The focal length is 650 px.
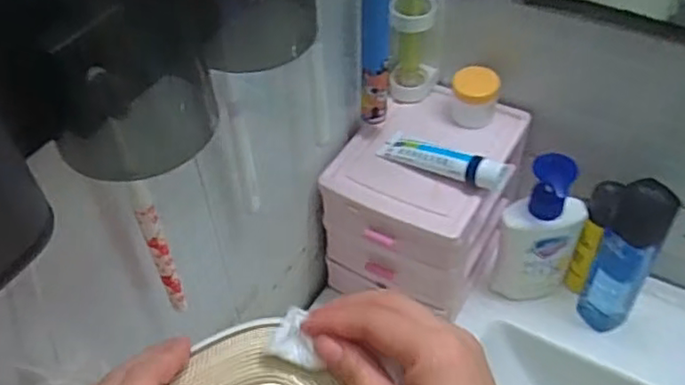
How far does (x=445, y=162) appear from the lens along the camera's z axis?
54.4 cm

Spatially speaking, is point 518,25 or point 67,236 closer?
point 67,236

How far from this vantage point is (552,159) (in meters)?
0.538

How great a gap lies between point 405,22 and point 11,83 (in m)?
0.363

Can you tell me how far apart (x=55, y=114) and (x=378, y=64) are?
0.300 m

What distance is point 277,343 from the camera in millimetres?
344

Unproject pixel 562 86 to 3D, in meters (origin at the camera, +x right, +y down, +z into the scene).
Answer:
(0.189, -0.091, 0.565)

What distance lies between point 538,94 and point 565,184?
3.80 inches

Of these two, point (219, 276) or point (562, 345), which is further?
point (562, 345)

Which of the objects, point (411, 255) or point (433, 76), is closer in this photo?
point (411, 255)

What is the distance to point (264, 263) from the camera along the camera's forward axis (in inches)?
21.87

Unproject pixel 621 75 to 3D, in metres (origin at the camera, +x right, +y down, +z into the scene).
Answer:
(0.225, -0.095, 0.532)

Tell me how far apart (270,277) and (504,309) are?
24.0 centimetres

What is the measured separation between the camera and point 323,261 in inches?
25.40

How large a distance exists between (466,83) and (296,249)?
8.38 inches

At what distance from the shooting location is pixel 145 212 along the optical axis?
355mm

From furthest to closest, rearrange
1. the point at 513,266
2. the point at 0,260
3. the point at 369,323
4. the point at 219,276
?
the point at 513,266 → the point at 219,276 → the point at 369,323 → the point at 0,260

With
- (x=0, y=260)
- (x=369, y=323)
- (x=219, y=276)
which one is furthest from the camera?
(x=219, y=276)

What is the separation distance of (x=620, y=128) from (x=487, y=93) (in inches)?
4.61

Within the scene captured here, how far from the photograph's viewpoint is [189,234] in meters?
0.436

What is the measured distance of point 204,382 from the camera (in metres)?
0.334

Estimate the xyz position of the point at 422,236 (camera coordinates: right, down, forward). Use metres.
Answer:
(0.065, 0.036, 0.533)

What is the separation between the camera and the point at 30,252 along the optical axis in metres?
0.243
